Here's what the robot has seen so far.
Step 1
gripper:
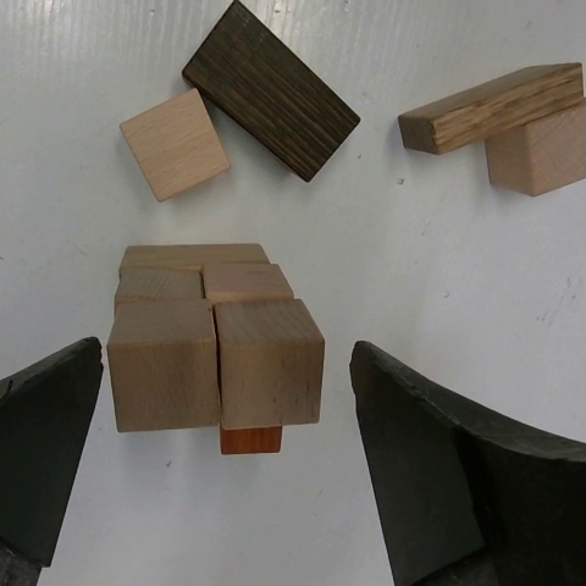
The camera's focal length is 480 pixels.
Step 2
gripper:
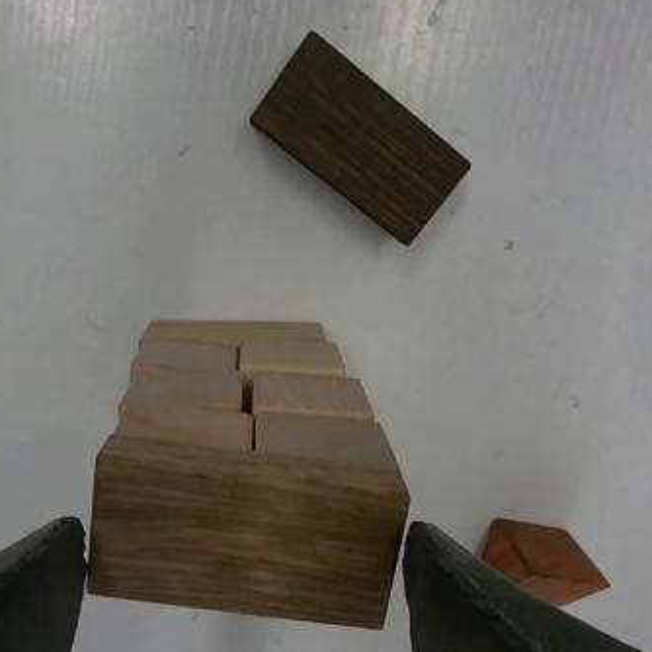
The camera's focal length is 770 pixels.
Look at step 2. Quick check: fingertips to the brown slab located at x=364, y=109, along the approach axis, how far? 13.0 cm
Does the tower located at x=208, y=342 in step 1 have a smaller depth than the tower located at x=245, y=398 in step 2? yes
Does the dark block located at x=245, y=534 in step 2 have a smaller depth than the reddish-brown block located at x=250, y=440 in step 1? yes
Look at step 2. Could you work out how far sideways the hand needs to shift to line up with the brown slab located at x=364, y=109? right 3.1 cm
